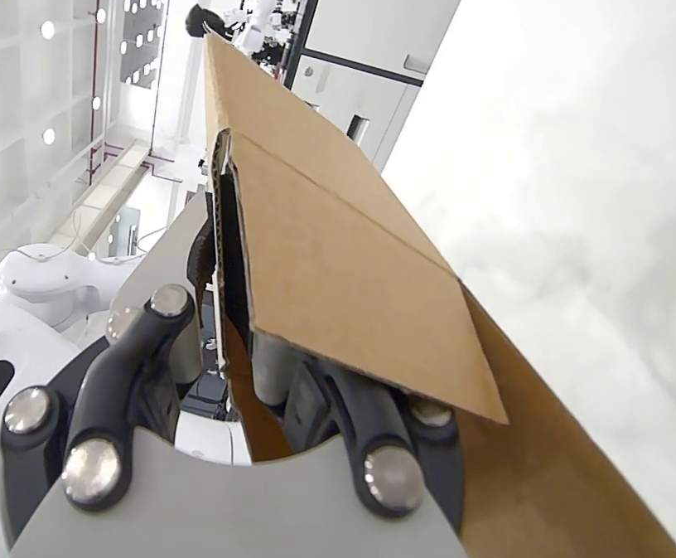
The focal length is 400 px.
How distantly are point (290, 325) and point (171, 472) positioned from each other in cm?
3.0

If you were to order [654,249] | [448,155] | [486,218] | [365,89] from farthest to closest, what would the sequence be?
1. [365,89]
2. [448,155]
3. [486,218]
4. [654,249]

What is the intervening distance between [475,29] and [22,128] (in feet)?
17.963

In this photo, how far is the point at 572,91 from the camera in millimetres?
372

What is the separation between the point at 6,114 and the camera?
372.1 cm

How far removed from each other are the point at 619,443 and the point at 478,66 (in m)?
0.443

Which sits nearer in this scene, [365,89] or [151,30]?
[365,89]

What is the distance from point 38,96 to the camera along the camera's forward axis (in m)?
4.139

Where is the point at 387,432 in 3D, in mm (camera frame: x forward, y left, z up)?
(73, -7, -25)

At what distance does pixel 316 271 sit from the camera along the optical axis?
89mm

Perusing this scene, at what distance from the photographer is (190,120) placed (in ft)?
19.120

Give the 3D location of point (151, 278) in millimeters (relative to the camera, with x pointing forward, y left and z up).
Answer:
(94, 47, -1)

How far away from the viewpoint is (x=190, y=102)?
5707mm

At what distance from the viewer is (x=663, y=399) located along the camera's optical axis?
0.899ft

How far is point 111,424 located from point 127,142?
727.8 centimetres

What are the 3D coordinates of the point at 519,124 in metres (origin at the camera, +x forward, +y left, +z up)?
(0.440, -0.190, 0.161)

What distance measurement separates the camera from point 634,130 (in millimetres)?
313

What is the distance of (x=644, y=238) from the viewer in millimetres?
298

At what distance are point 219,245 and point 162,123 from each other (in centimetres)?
691.2

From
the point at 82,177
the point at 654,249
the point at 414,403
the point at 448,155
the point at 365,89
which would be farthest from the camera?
the point at 82,177

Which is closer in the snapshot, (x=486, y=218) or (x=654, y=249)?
(x=654, y=249)

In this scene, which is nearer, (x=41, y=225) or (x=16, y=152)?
(x=16, y=152)

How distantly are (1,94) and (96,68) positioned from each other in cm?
201.2
